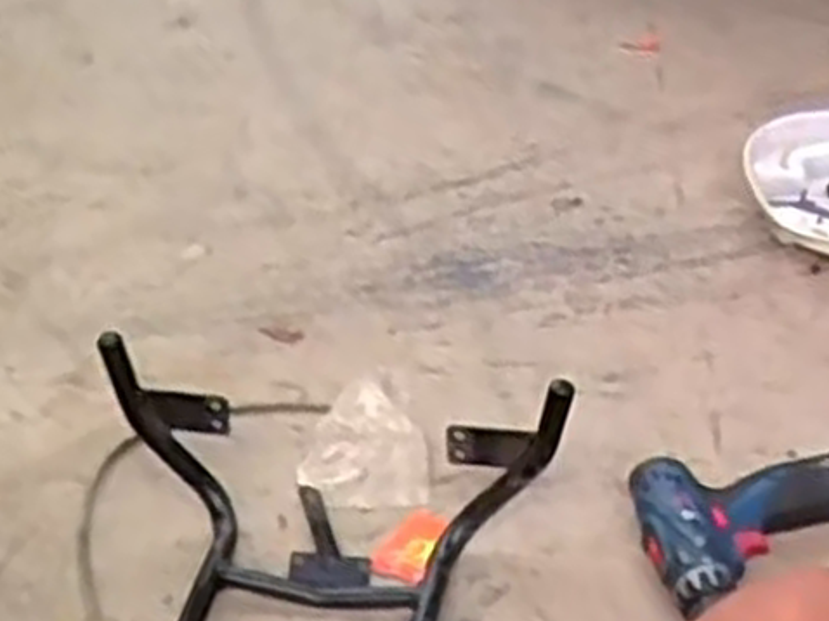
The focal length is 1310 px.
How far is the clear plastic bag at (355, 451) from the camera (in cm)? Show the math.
Endpoints: (363, 377), (362, 511)
Physical size: about 11.2 cm
Size in the image = sqrt((363 - 362)^2 + (511 - 377)^2) = 134 px
Depth = focal length * physical size / size in the image = 1310 * 11.2 / 134 = 109.5 cm
